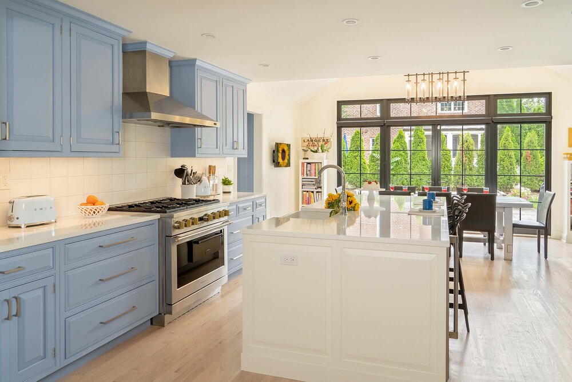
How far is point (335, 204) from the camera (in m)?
3.62
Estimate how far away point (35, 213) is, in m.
2.85
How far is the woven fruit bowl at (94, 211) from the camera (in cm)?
326.4
